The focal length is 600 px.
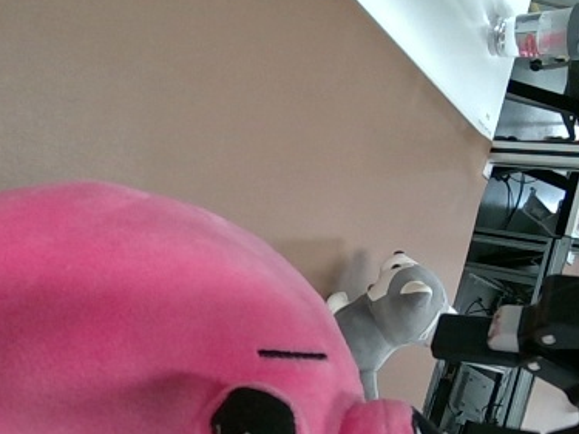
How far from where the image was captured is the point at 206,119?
0.666 m

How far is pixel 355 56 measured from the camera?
85.0 centimetres

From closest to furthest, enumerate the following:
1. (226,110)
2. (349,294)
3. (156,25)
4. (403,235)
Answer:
(156,25)
(226,110)
(349,294)
(403,235)

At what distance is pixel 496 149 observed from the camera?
116.8 centimetres

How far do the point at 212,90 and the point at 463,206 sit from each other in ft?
2.138

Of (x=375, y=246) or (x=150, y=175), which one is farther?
(x=375, y=246)

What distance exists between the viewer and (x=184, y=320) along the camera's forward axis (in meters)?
0.182

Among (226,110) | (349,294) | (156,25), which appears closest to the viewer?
(156,25)

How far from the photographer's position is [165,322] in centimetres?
18.1

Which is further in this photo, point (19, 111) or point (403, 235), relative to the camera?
point (403, 235)

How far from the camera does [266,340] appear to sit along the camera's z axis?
18.3cm

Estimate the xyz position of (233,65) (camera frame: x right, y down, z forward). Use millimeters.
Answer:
(-62, -166, 687)

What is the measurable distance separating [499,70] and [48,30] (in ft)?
2.983

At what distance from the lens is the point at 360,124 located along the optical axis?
87.6 cm

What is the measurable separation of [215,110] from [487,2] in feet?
2.228

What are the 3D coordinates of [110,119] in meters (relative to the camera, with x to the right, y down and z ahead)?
(-0.169, -0.090, 0.579)

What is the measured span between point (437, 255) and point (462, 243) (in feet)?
0.322

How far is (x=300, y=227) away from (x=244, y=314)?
61.6 centimetres

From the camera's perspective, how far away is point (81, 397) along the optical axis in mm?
168

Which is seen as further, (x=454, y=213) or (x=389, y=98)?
(x=454, y=213)

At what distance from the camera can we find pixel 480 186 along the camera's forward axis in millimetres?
1194

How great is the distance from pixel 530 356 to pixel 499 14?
39.81 inches

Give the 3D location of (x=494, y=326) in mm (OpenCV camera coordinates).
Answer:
(114, 61, 327)
